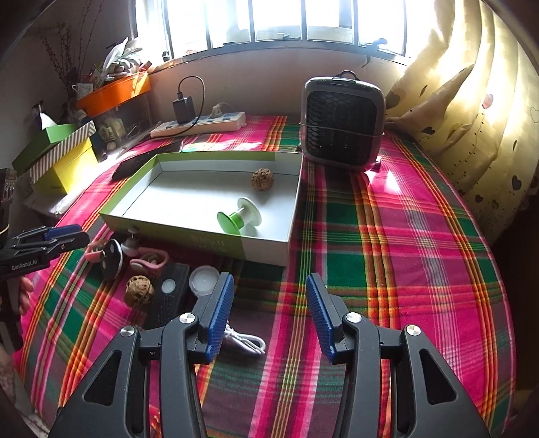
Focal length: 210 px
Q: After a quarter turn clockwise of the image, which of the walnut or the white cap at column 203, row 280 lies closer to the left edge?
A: the white cap
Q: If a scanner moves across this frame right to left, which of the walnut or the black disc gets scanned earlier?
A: the walnut
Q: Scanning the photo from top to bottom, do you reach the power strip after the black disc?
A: no
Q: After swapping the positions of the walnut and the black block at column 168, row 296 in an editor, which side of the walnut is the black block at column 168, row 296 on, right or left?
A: right
